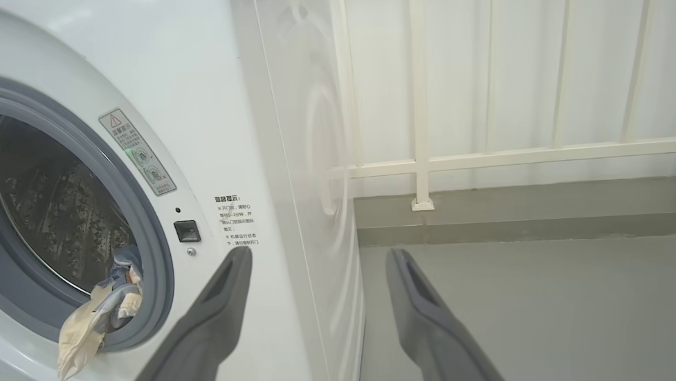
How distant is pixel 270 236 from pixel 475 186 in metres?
1.165

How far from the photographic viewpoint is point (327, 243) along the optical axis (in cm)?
46.2

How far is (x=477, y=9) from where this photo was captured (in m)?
1.062

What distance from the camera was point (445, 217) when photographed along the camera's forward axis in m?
1.152

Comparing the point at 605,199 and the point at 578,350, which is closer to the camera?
the point at 578,350

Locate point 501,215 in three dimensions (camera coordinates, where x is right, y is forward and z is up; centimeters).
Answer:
(51.8, 110.9, -8.3)

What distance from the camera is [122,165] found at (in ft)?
0.990

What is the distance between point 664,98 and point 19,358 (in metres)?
1.628

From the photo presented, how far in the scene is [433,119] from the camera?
1.185 metres

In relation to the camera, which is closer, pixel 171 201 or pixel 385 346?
pixel 171 201

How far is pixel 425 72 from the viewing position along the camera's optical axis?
111.1cm

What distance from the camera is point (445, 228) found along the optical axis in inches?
44.13

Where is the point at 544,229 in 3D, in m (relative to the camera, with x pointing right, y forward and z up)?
(0.624, 1.062, -0.121)

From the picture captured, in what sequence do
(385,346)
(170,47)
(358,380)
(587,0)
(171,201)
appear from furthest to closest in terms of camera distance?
(587,0) → (385,346) → (358,380) → (171,201) → (170,47)

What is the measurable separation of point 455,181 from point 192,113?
3.848 ft

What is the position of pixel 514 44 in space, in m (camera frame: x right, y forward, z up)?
(0.513, 1.073, 0.422)

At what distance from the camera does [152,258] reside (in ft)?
1.083

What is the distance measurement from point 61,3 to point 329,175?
34.4cm

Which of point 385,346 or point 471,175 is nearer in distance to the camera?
point 385,346

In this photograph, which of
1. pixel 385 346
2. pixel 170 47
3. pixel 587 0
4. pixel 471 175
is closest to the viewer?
pixel 170 47

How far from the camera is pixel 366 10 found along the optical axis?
1.107 meters

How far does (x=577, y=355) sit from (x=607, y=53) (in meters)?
0.854

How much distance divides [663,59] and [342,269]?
1.128 metres
